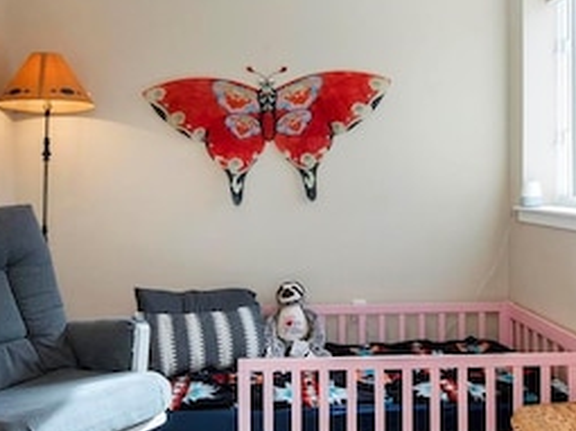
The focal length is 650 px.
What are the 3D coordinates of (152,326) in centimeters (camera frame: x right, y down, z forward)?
(-62, 51, 298)

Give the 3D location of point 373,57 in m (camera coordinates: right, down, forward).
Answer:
(0.47, -0.86, 3.53)

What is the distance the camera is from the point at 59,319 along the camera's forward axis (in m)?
2.54

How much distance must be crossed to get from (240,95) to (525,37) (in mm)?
1502

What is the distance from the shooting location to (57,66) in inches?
127

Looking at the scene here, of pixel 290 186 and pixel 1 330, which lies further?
pixel 290 186

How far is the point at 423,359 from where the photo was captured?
8.40ft

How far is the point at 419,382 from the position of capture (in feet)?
9.46

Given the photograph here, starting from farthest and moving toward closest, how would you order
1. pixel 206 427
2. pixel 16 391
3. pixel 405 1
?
pixel 405 1, pixel 206 427, pixel 16 391

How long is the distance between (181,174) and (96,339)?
1337 millimetres

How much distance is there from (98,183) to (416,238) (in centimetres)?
177

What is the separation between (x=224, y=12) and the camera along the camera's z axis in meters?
3.52

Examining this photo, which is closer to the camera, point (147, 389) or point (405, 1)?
point (147, 389)

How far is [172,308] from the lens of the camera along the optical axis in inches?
124

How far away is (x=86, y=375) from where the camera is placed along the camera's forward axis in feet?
7.69

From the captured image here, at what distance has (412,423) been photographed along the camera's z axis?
8.58ft

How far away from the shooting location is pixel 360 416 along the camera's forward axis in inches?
105

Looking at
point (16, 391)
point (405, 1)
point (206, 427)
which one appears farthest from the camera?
point (405, 1)

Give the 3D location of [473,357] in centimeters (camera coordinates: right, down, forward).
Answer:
(74, 57, 256)

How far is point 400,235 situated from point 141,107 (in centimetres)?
158

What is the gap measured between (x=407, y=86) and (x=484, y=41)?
487 millimetres

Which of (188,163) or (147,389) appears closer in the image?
(147,389)

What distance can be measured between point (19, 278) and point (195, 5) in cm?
179
